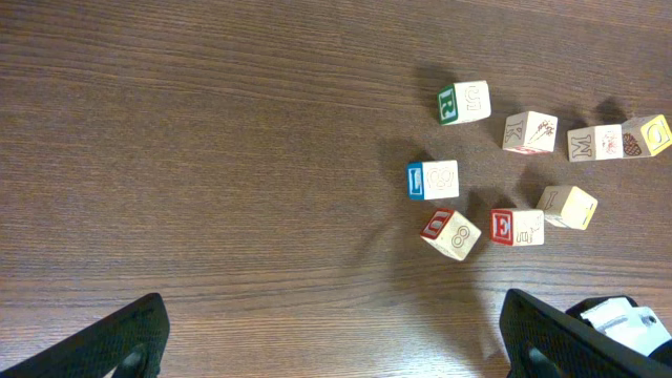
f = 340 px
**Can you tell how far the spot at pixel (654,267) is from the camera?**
Approximately 355 mm.

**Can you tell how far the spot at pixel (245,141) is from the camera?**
Approximately 270 mm.

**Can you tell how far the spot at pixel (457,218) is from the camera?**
Approximately 275 mm.

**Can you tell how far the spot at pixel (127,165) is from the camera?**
Approximately 253 mm.

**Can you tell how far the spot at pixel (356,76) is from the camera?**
Approximately 288 mm.

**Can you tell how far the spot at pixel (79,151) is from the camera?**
Approximately 247 mm.

